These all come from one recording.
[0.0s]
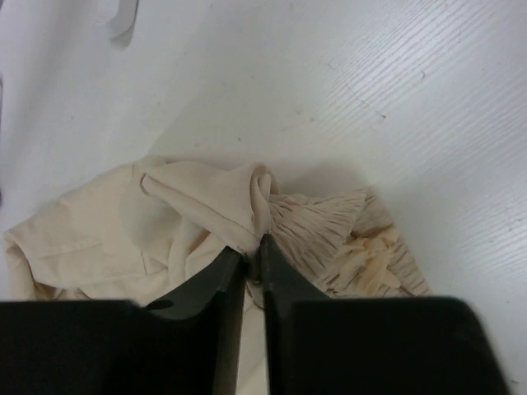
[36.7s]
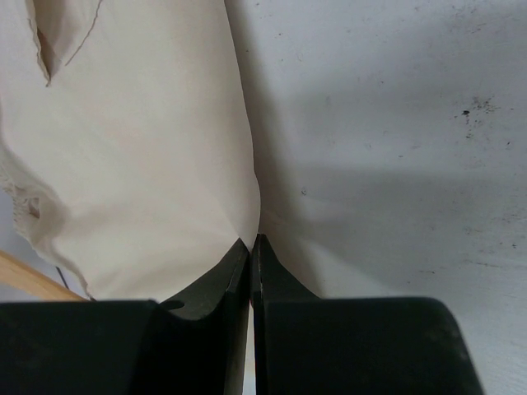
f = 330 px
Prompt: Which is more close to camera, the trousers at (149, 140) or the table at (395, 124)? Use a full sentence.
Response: Of the table at (395, 124) and the trousers at (149, 140), the one nearer the lens is the table.

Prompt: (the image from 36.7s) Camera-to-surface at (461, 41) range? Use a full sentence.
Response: The range from the camera to the surface at (461, 41) is 8.4 centimeters.

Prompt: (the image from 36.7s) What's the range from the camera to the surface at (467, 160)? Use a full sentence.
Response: From the lens, the surface at (467, 160) is about 9.4 centimeters away.

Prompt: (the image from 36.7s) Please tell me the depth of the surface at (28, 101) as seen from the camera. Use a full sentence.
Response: Along the camera's viewing axis, the surface at (28, 101) is 25.7 centimeters out.

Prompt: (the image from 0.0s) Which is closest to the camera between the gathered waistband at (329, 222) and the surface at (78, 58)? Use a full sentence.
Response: In the comparison between the gathered waistband at (329, 222) and the surface at (78, 58), the closer to the camera is the gathered waistband at (329, 222).

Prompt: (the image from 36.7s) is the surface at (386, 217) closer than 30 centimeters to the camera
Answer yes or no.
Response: Yes.

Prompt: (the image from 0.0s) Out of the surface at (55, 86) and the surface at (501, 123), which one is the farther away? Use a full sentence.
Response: From the camera's viewpoint, the farther of the surface at (55, 86) and the surface at (501, 123) is the surface at (55, 86).

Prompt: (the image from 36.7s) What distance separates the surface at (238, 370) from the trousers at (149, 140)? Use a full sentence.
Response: distance from the surface at (238, 370) to the trousers at (149, 140) is roughly 14.6 centimeters

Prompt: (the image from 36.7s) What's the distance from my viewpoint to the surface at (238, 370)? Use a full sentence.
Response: Relative to the camera, the surface at (238, 370) sits at a depth of 6.9 centimeters.

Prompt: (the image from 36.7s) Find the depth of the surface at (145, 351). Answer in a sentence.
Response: The camera's distance to the surface at (145, 351) comes out to 3.1 centimeters.

